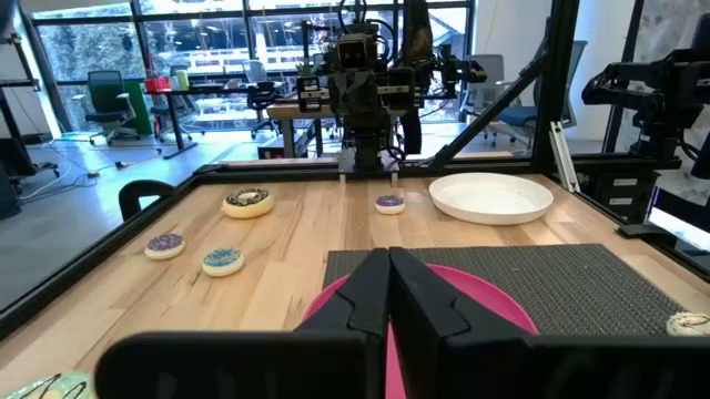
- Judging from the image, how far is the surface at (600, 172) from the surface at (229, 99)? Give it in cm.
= 417.2
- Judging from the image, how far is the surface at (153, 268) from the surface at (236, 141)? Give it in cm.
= 425.8
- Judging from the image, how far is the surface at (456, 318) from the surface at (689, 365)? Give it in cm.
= 3.2
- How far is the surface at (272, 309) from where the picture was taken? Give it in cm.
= 37.2
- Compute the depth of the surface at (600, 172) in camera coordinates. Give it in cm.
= 75.8
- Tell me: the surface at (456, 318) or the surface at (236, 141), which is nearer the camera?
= surface at (456, 318)
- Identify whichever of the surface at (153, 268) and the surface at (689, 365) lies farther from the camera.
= surface at (153, 268)
